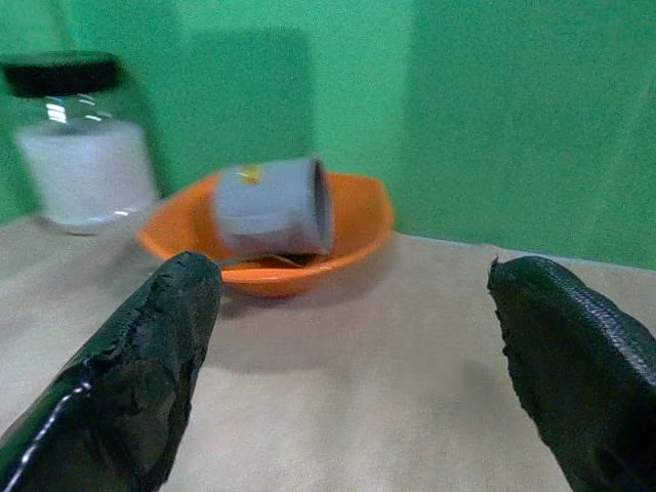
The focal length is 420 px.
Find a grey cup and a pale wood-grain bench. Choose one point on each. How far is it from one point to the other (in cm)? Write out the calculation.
Grey cup: at (269, 208), depth: about 30.1 cm
Pale wood-grain bench: at (349, 411), depth: about 23.0 cm
Offset across the image: about 13.0 cm
Depth offset = 30.1 - 23.0 = 7.1 cm
Straight-line distance = sqrt(offset across the image^2 + depth offset^2) = sqrt(13.0^2 + 7.1^2) = 14.8 cm
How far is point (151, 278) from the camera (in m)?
0.080
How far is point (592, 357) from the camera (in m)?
0.065
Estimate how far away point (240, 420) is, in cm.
22.6
